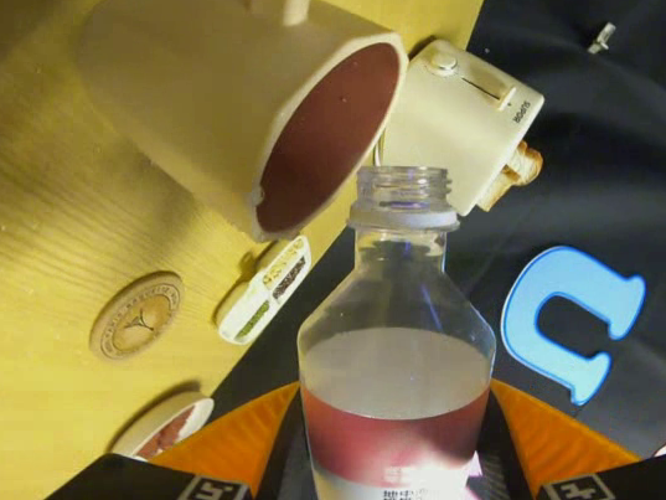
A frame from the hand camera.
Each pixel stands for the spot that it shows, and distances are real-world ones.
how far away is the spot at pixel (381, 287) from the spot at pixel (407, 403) around 0.036 meters
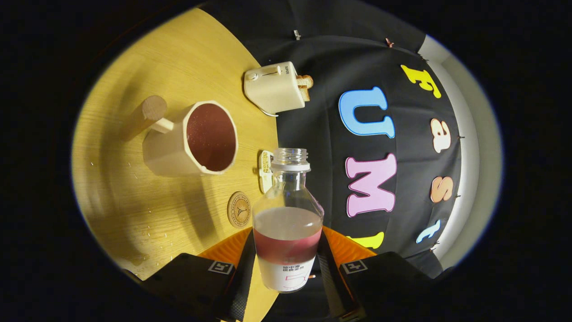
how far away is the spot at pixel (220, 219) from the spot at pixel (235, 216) around 0.037 meters
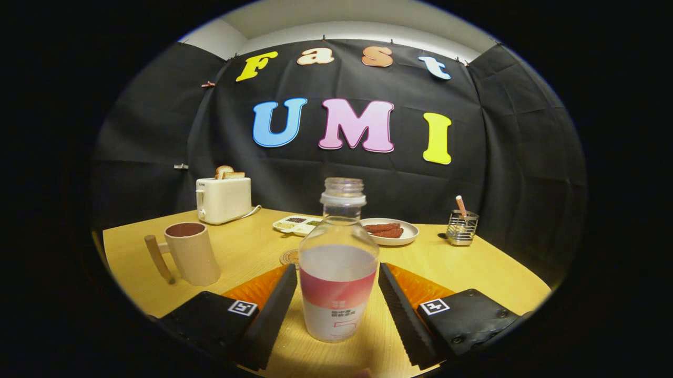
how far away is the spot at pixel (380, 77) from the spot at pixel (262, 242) around 0.990 meters
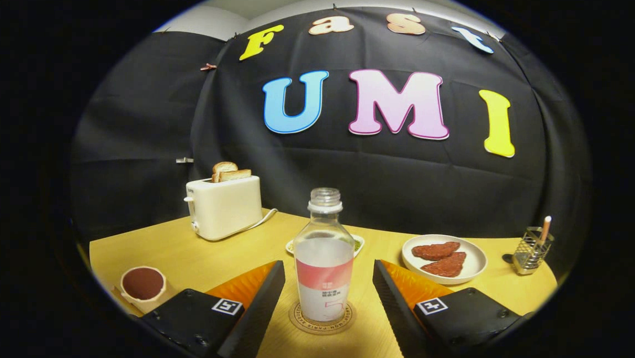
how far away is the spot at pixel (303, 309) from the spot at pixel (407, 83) around 0.719 meters
